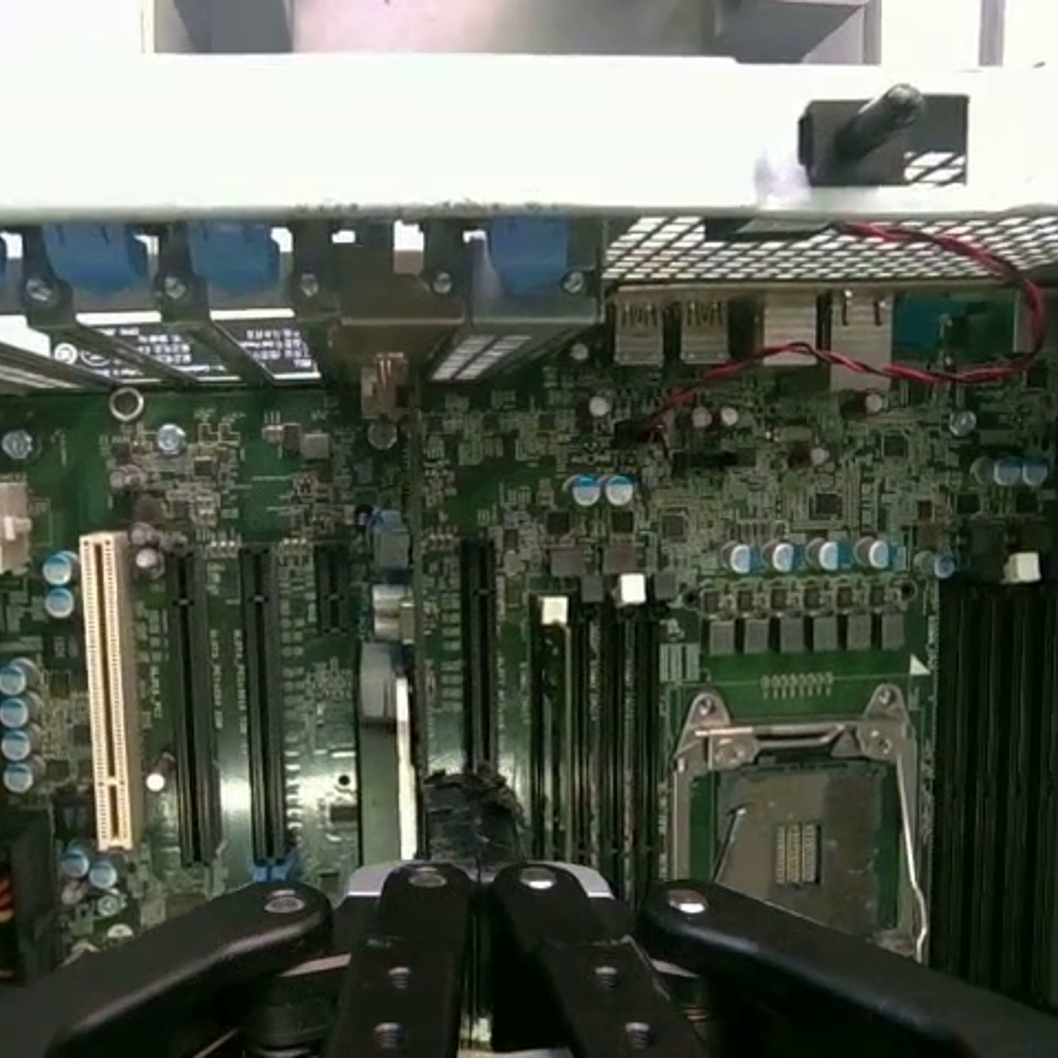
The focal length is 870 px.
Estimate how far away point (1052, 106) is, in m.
0.097
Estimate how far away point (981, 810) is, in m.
0.261
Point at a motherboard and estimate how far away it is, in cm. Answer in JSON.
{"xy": [287, 607], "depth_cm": 24.5}
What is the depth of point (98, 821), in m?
0.233
